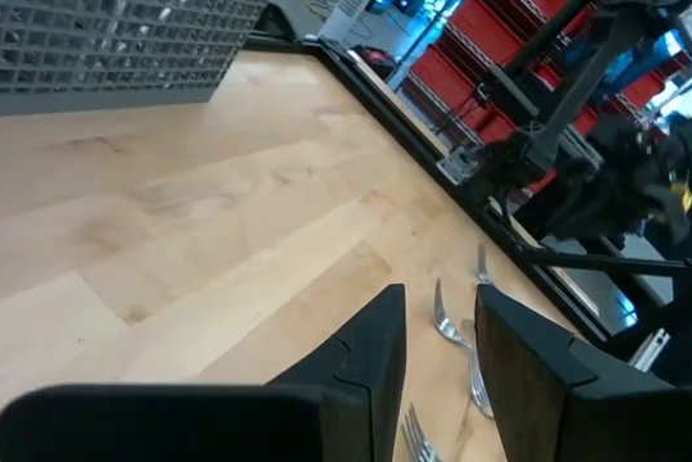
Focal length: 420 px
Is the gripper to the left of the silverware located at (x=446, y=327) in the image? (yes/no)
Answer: yes
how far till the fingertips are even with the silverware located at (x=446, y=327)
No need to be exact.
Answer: 29cm
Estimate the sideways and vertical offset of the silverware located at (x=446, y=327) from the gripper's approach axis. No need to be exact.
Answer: right: 3cm and down: 19cm
